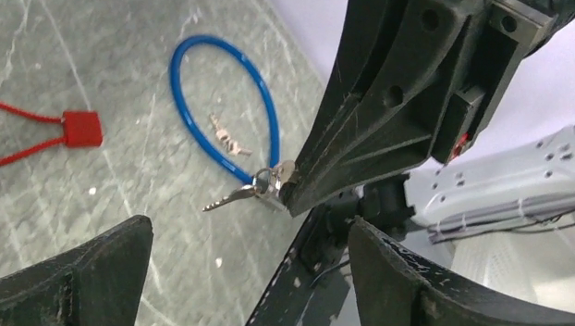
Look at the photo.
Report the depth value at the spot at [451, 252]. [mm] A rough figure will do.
about 930 mm
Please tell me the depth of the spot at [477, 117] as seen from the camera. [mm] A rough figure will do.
about 191 mm
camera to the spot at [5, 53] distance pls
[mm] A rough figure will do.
about 354 mm
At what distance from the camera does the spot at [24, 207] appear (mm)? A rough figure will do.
about 323 mm
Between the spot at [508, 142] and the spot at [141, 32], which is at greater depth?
the spot at [508, 142]
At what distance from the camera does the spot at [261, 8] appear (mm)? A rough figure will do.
about 693 mm
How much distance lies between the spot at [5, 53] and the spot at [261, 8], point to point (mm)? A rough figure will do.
about 433 mm
